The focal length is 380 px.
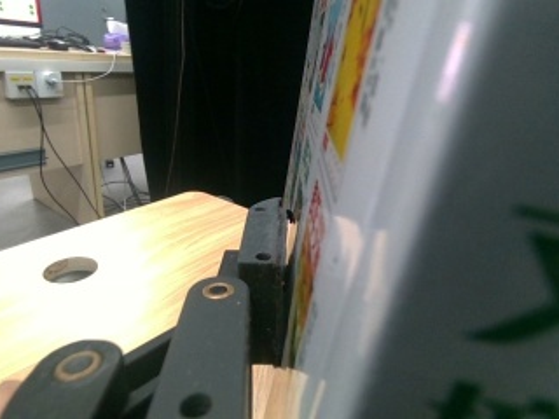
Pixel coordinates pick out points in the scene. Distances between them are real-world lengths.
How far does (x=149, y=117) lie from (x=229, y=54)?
0.39m

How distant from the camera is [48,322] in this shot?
0.31 metres

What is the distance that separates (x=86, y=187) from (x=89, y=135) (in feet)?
0.73

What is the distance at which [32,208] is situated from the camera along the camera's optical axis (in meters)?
1.77

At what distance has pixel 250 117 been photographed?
4.838ft

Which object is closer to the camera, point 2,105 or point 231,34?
point 2,105

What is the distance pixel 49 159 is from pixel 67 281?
3.958 ft

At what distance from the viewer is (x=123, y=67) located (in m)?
1.46

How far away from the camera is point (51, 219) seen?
1701 mm

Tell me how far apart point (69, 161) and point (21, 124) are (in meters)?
0.21

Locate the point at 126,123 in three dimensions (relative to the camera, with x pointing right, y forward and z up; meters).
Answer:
(-0.628, 1.552, 0.356)

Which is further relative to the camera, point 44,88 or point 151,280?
point 44,88

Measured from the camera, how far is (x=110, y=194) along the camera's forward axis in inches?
73.32

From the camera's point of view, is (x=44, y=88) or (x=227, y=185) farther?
(x=227, y=185)

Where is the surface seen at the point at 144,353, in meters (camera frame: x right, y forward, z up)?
(-0.028, 0.077, -0.029)

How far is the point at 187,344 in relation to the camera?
67mm

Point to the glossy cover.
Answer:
(472, 217)

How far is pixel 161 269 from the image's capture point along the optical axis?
39.7 cm
